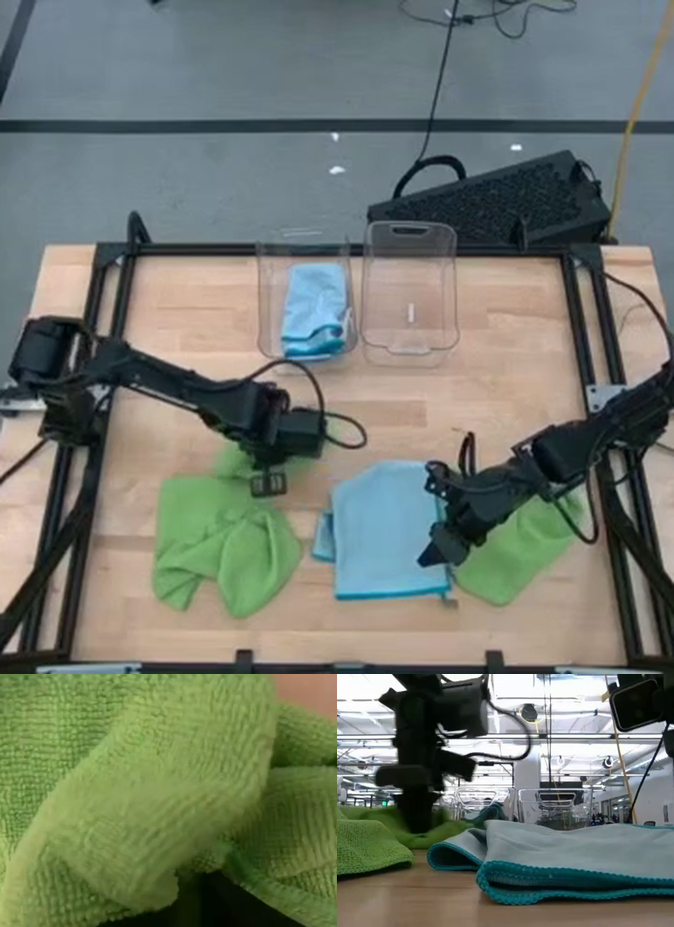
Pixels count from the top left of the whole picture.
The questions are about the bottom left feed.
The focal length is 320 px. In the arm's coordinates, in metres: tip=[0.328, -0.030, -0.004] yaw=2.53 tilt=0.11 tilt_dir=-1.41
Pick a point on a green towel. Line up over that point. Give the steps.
Green towel: at (134, 818)
Where the gripper would land: (185, 884)
Gap right in the image ≈ -0.013 m
Gap up in the image ≈ 0.030 m
Image right, in the arm's axes = (cos(yaw), sin(yaw)) = (cos(2.53), sin(2.53)) = (-0.819, 0.574)
Image up, in the arm's axes = (-sin(yaw), cos(yaw)) = (-0.574, -0.819)
Move = gap right × image right + gap up × image up = -0.013 × (-0.819, 0.574) + 0.030 × (-0.574, -0.819) = (-0.007, -0.032) m
Goal = tip + move = (0.328, -0.030) + (-0.007, -0.032) = (0.321, -0.062) m
Distance to move = √((-0.007)² + (-0.032)²) = 0.033 m
Already lined up (within 0.02 m)? 0.033 ≥ 0.02, so no
